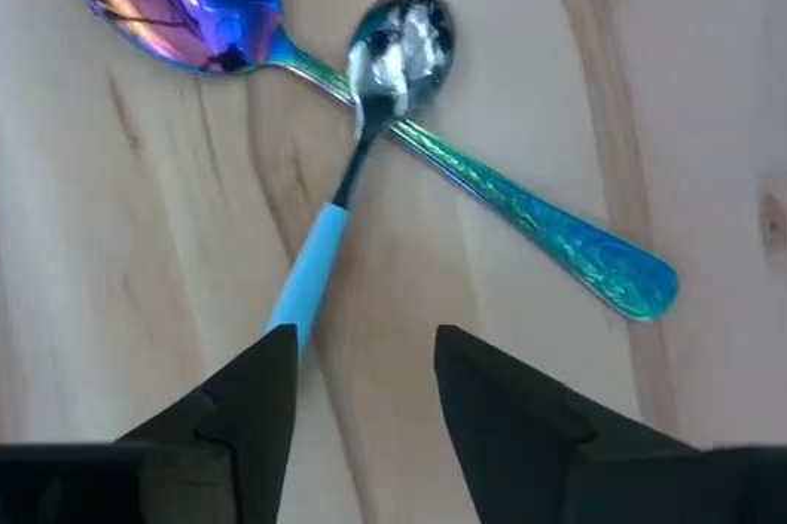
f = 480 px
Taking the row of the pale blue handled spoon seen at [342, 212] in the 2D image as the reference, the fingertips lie below it.
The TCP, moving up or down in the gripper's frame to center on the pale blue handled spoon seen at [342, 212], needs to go 0.02 m up.
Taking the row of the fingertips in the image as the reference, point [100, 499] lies below it.
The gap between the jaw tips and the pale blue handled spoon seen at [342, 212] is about 0.05 m.
